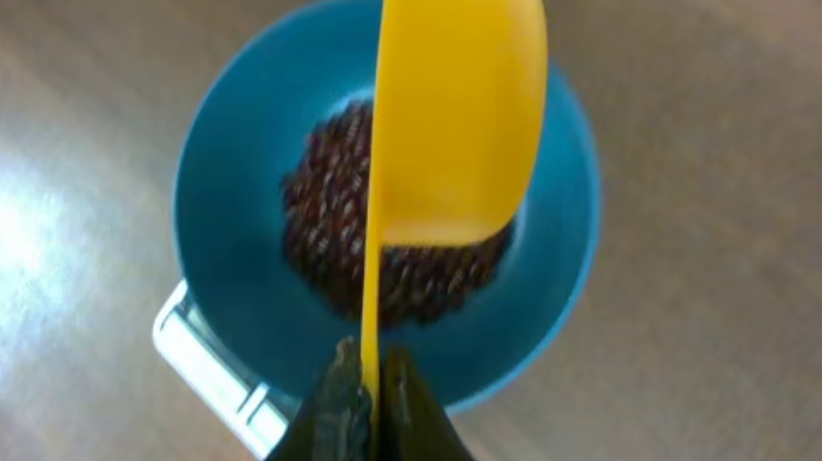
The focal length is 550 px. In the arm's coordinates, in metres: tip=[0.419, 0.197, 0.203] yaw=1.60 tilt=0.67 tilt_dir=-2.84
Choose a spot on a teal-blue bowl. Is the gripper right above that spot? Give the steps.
Teal-blue bowl: at (302, 70)
Going straight down, the gripper lands at: (455, 313)
Gap right in the image ≈ -0.068 m
Gap up in the image ≈ 0.113 m
Image right, in the arm's axes = (cos(yaw), sin(yaw)) = (cos(1.60), sin(1.60)) = (-0.029, 1.000)
Image up, in the arm's axes = (-sin(yaw), cos(yaw)) = (-1.000, -0.029)
Move = gap right * image right + gap up * image up = -0.068 * (-0.029, 1.000) + 0.113 * (-1.000, -0.029) = (-0.111, -0.071) m
Goal = tip + move = (0.419, 0.197) + (-0.111, -0.071) = (0.308, 0.126) m
Distance to move = sqrt((-0.111)^2 + (-0.071)^2) = 0.132 m
Lined up (within 0.02 m)? 0.132 >= 0.02, so no
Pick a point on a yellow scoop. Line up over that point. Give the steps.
Yellow scoop: at (463, 60)
Going straight down, the gripper lands at: (455, 313)
Gap right in the image ≈ 0.017 m
Gap up in the image ≈ 0.054 m
Image right, in the arm's axes = (cos(yaw), sin(yaw)) = (cos(1.60), sin(1.60)) = (-0.029, 1.000)
Image up, in the arm's axes = (-sin(yaw), cos(yaw)) = (-1.000, -0.029)
Move = gap right * image right + gap up * image up = 0.017 * (-0.029, 1.000) + 0.054 * (-1.000, -0.029) = (-0.054, 0.015) m
Goal = tip + move = (0.419, 0.197) + (-0.054, 0.015) = (0.365, 0.212) m
Distance to move = sqrt((-0.054)^2 + 0.015^2) = 0.056 m
Already lined up (within 0.02 m)? 0.056 >= 0.02, so no
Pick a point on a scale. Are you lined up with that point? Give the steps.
Scale: at (252, 405)
Going straight down, the gripper lands at: (455, 313)
Gap right in the image ≈ -0.112 m
Gap up in the image ≈ -0.052 m
Image right, in the arm's axes = (cos(yaw), sin(yaw)) = (cos(1.60), sin(1.60)) = (-0.029, 1.000)
Image up, in the arm's axes = (-sin(yaw), cos(yaw)) = (-1.000, -0.029)
Move = gap right * image right + gap up * image up = -0.112 * (-0.029, 1.000) + (-0.052) * (-1.000, -0.029) = (0.055, -0.110) m
Goal = tip + move = (0.419, 0.197) + (0.055, -0.110) = (0.474, 0.087) m
Distance to move = sqrt(0.055^2 + (-0.110)^2) = 0.123 m
Lined up (within 0.02 m)? 0.123 >= 0.02, so no
